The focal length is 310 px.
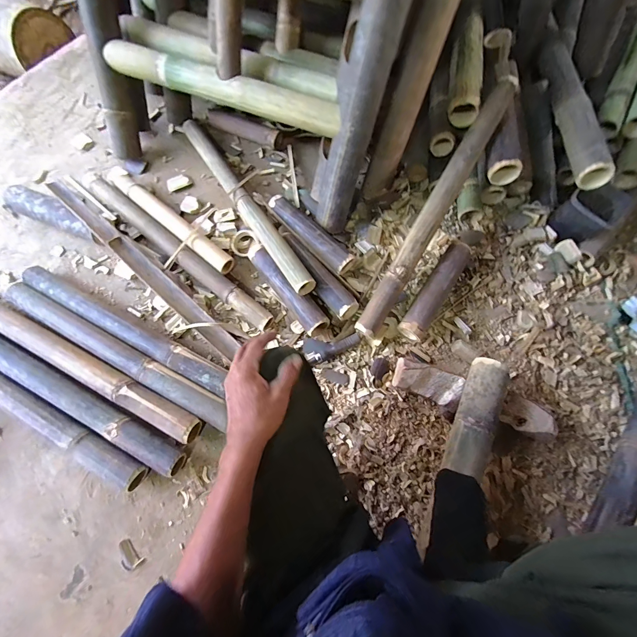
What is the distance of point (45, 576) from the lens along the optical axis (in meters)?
0.59

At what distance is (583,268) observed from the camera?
76.2 cm

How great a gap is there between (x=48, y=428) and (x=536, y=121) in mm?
1322

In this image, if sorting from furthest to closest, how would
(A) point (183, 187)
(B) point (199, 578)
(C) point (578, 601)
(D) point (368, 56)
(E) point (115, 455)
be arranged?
1. (A) point (183, 187)
2. (E) point (115, 455)
3. (D) point (368, 56)
4. (B) point (199, 578)
5. (C) point (578, 601)

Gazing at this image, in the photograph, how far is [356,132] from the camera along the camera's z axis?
0.63m

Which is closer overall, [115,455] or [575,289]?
[115,455]

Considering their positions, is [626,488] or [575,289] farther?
[575,289]

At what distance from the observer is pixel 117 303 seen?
0.77 metres

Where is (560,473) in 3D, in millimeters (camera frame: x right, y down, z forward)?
(495, 317, 636)

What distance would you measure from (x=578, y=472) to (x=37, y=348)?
1186 millimetres

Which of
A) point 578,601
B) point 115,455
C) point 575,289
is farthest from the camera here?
point 575,289

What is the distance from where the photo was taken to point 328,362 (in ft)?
2.33

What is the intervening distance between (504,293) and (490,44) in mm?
608

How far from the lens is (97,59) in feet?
2.39

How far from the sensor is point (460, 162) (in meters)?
0.67

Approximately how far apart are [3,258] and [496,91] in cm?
127.3

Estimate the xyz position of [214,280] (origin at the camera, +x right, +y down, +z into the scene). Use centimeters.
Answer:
(-24.5, -8.9, 73.3)

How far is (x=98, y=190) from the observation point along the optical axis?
32.49 inches

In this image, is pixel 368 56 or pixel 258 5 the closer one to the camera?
pixel 368 56

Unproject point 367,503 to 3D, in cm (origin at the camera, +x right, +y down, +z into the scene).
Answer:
(9.9, 37.1, 62.3)

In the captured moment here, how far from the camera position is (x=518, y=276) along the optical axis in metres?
0.77

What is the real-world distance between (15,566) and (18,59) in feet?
5.14

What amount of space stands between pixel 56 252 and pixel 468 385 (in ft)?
3.45
